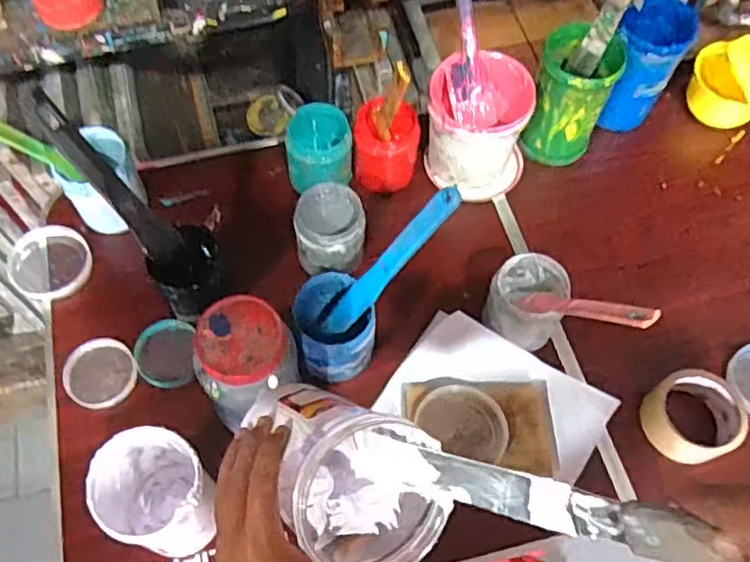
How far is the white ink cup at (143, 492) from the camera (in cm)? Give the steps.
Endpoints: (159, 426), (159, 555)
Physical size ≈ 12.5 cm
Size in pixels = 555 − 426 = 129 px
Focal length ≈ 650 px
Depth = focal length × physical size ÷ size in pixels = 650 × 12.5 ÷ 129 = 63.0 cm
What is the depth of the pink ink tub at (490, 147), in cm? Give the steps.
Endpoints: (480, 49), (479, 202)
Physical size ≈ 19.6 cm
Size in pixels = √((480 − 479)² + (202 − 49)²) = 153 px
Depth = focal length × physical size ÷ size in pixels = 650 × 19.6 ÷ 153 = 83.3 cm
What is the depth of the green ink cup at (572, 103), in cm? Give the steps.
Endpoints: (590, 22), (555, 167)
Physical size ≈ 19.3 cm
Size in pixels = √((590 − 555)² + (167 − 22)²) = 149 px
Depth = focal length × physical size ÷ size in pixels = 650 × 19.3 ÷ 149 = 84.2 cm
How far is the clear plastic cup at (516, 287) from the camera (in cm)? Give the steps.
Endpoints: (548, 255), (505, 338)
Physical size ≈ 10.6 cm
Size in pixels = √((548 − 505)² + (338 − 255)²) = 93 px
Depth = focal length × physical size ÷ size in pixels = 650 × 10.6 ÷ 93 = 74.1 cm
